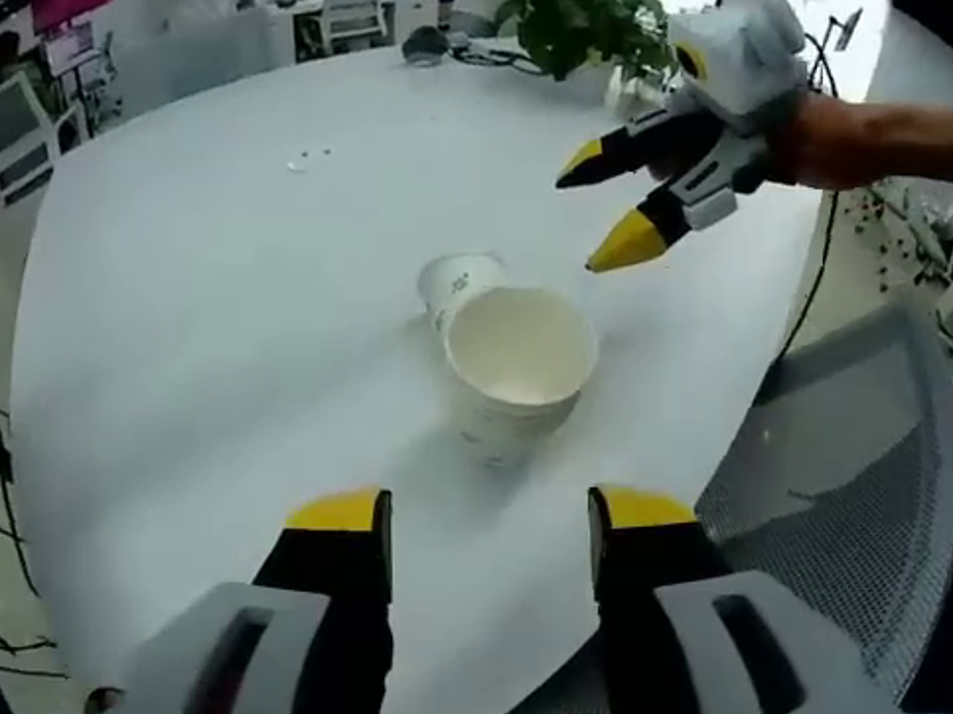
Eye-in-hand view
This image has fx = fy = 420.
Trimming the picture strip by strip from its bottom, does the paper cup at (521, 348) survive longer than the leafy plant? no
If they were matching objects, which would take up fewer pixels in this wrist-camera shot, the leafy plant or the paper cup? the leafy plant
